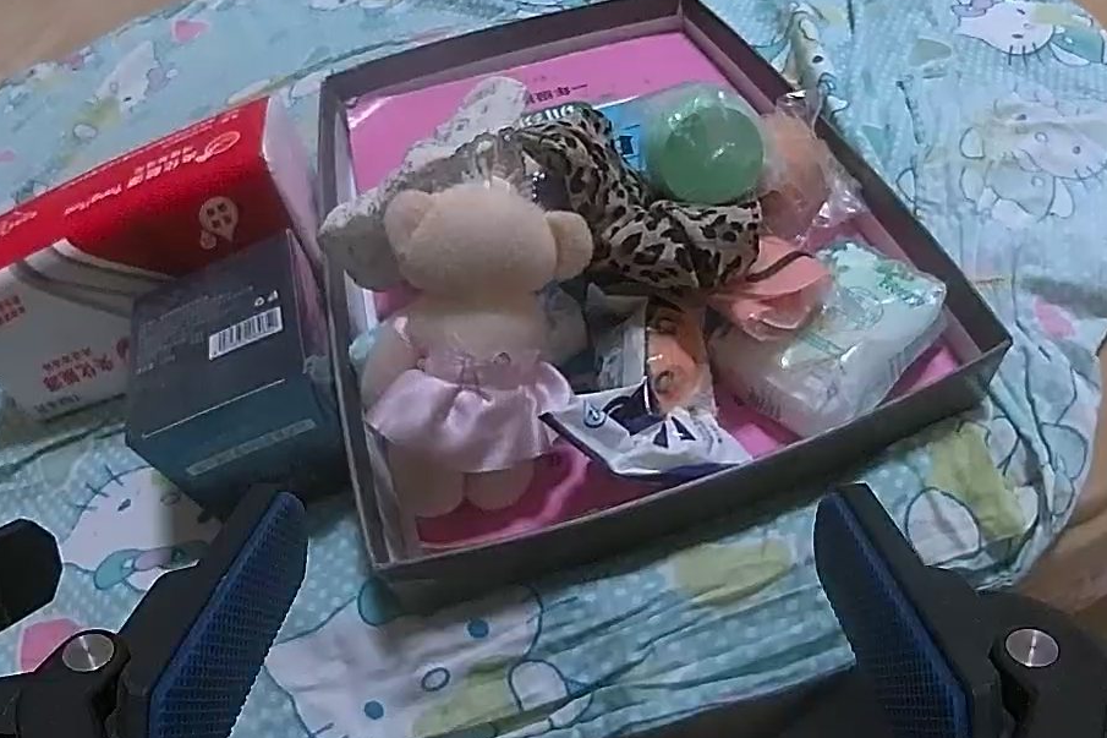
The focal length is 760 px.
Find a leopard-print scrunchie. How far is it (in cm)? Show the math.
Position in the image: (666, 244)
Edges: (522, 149), (743, 272)
Size in pixels = √((743 - 522)² + (272 - 149)²) = 253 px
Actual size ≈ 8.2 cm
Depth = focal length × actual size / size in pixels = 760 × 8.2 / 253 = 24.6 cm
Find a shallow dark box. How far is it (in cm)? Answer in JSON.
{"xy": [727, 498], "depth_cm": 22.7}
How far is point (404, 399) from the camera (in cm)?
21.8
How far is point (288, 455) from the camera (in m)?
0.252
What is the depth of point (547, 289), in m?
0.235
